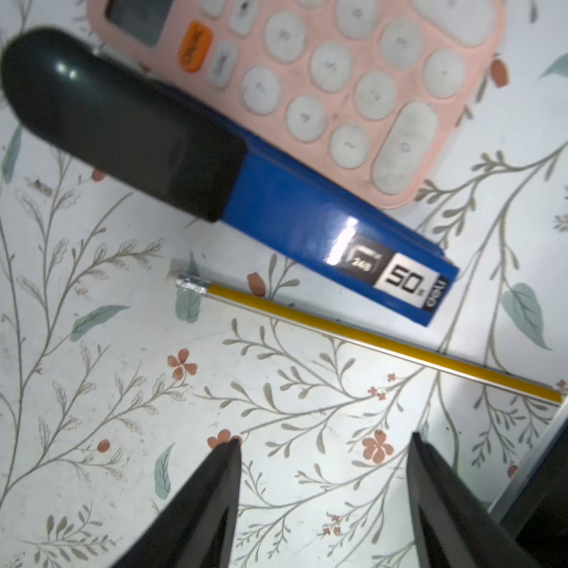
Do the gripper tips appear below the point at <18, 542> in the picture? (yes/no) No.
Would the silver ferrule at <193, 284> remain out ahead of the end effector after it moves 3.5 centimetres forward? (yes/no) Yes.
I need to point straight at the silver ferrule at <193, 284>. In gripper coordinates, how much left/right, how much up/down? 63 millimetres left, then 20 millimetres up.
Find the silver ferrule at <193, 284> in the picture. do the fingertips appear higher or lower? Lower.
